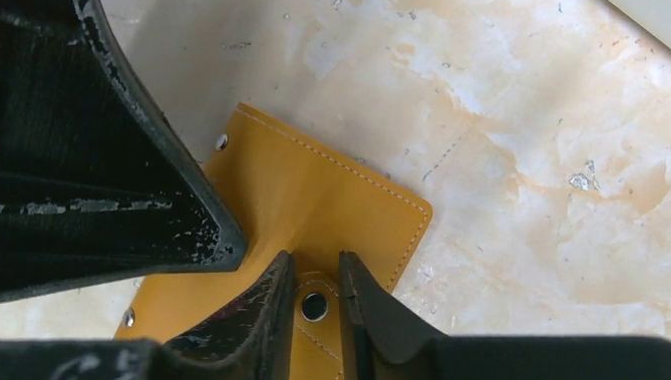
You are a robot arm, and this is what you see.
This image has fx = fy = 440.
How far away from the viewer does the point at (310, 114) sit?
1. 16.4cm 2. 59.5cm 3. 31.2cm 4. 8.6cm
1
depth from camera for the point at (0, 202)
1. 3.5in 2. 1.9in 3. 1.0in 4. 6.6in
1
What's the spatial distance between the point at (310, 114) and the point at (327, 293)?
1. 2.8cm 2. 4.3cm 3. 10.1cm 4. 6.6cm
4
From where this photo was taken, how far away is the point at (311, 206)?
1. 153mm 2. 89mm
1
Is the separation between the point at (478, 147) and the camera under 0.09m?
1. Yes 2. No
2
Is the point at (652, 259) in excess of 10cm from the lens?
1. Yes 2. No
1
